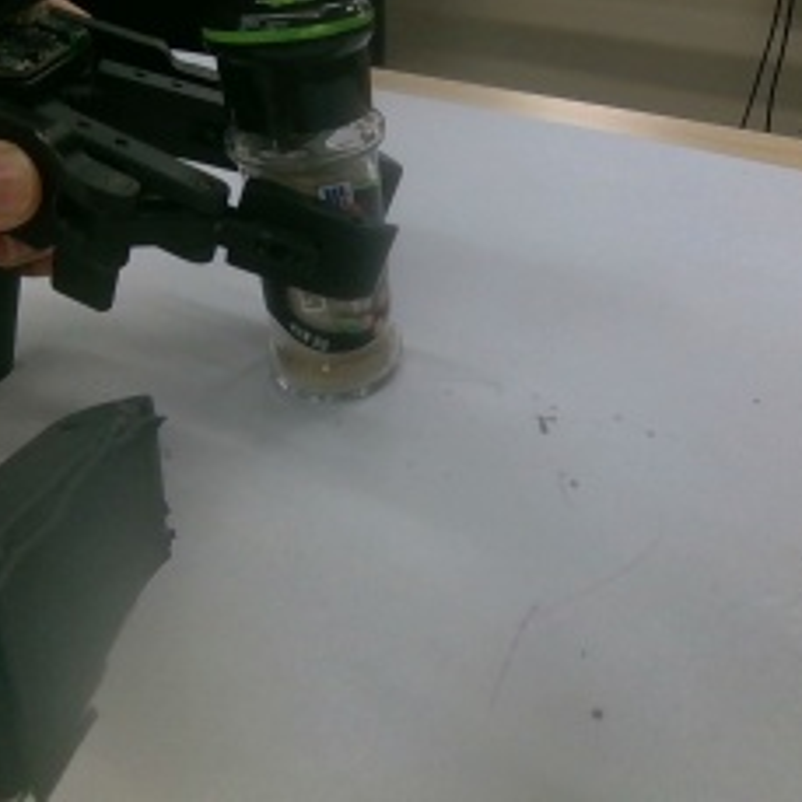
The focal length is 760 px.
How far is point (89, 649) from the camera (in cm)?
7.5
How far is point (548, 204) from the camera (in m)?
0.333
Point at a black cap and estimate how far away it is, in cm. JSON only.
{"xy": [288, 43], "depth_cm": 17.1}
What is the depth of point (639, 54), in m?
1.381
